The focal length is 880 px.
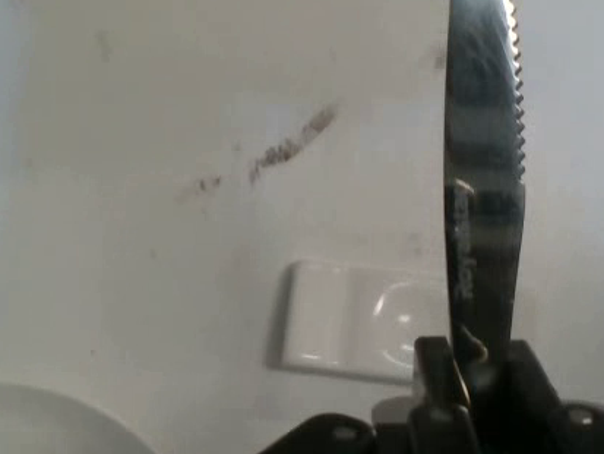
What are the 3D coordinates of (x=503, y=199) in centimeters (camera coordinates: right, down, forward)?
(3.8, -0.5, 16.7)

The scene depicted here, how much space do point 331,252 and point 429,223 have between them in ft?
0.141

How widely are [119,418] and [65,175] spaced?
3.99 inches

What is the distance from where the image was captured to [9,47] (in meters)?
0.372

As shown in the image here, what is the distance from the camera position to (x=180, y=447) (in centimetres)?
35.5

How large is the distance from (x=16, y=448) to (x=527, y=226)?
22.3 cm

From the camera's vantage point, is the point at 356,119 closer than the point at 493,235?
No

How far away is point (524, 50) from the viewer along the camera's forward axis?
38.1 cm

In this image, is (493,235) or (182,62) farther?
(182,62)

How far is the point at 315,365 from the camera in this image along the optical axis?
13.53 inches

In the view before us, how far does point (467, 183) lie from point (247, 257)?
206mm

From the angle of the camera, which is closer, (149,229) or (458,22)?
(458,22)

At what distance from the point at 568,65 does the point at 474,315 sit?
240 millimetres

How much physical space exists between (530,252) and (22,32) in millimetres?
230

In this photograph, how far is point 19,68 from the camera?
0.371m

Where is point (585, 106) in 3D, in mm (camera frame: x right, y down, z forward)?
(121, -52, 379)

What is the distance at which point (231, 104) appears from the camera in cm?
37.3

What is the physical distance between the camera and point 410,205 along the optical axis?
14.58 inches

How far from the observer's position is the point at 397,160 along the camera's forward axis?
0.373m

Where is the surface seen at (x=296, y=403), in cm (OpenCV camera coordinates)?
(-0.2, 7.2, 35.9)

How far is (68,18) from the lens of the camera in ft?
1.228
